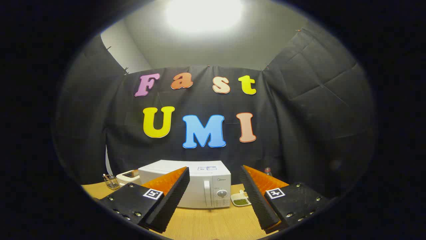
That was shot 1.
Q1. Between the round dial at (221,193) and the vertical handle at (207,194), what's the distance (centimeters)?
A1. 5.5 centimeters.

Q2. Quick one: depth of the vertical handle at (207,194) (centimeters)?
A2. 34.2 centimeters.

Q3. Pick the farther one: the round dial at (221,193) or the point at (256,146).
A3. The point at (256,146).

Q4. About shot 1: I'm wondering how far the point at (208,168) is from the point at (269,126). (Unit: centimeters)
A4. 70.6 centimeters.

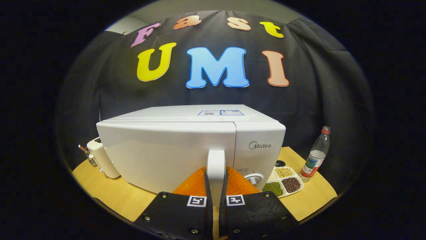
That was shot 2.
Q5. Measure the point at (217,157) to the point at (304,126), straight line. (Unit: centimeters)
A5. 72.4 centimeters.

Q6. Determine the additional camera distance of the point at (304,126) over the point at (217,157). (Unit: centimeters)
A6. 42.2 centimeters.

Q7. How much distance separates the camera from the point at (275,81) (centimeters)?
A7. 52.7 centimeters.

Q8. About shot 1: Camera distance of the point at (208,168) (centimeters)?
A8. 43.6 centimeters.

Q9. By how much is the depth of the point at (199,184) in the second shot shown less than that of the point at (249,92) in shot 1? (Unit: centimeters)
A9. 93.7 centimeters.

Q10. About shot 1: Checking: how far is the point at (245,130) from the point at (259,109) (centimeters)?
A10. 28.8 centimeters.

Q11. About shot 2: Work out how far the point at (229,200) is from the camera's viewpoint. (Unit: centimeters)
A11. 6.7 centimeters.

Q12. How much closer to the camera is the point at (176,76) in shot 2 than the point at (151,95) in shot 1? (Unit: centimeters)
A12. 36.5 centimeters.

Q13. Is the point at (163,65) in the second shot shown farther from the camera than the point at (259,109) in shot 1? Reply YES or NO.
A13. NO.

